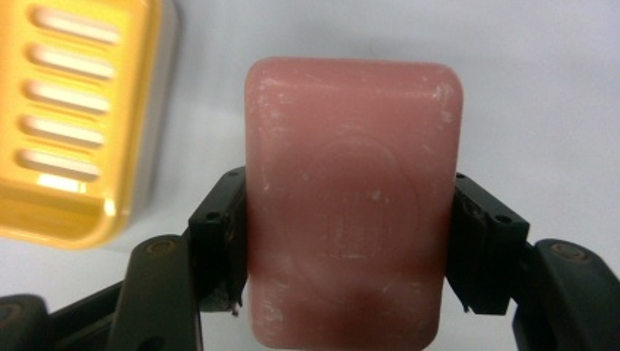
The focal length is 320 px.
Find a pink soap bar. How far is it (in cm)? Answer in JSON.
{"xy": [354, 120], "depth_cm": 6.2}
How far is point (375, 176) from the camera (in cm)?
6.4
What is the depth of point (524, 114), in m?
0.176
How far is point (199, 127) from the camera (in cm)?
17.1
